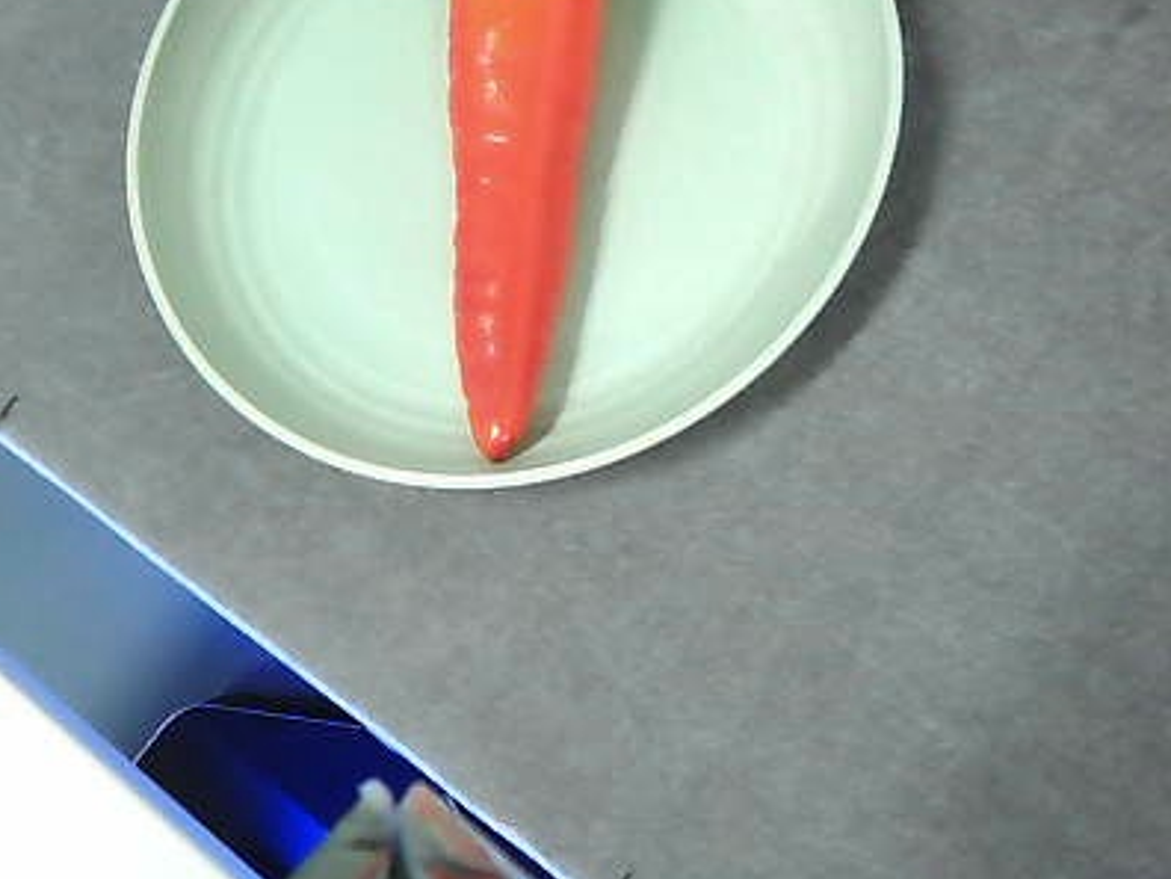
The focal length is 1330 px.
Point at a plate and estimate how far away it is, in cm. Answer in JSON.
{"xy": [288, 140], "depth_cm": 38.0}
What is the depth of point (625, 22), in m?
0.361
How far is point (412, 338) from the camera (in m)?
0.358
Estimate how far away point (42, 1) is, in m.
0.413
